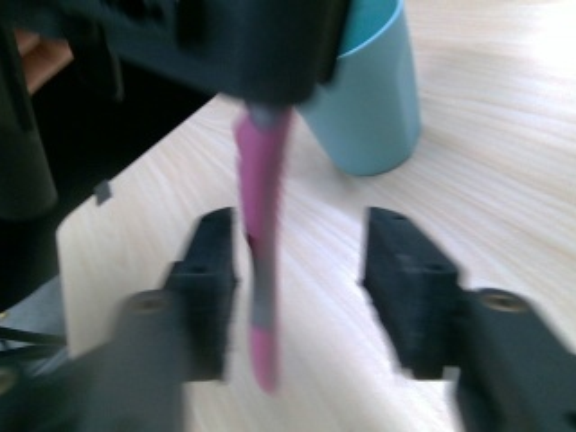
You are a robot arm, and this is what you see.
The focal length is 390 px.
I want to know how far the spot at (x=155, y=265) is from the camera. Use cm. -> 34 cm
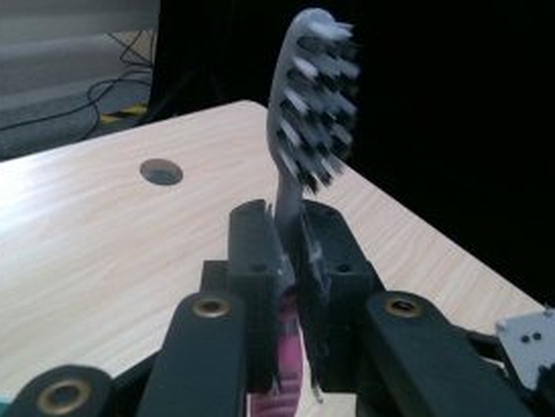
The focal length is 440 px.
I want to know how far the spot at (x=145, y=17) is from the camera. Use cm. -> 176 cm
